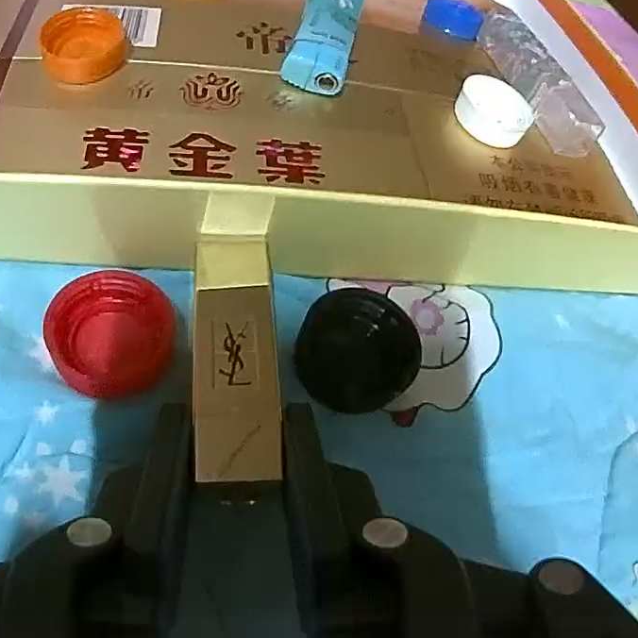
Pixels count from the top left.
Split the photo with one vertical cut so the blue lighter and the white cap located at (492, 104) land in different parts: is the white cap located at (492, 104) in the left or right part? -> right
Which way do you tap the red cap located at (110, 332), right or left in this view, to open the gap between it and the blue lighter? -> left
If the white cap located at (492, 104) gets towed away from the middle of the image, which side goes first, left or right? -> right
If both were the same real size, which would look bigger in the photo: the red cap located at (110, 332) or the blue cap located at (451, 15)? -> the red cap
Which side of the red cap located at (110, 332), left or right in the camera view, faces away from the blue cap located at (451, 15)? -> left
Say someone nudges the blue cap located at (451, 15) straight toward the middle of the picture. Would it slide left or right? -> left
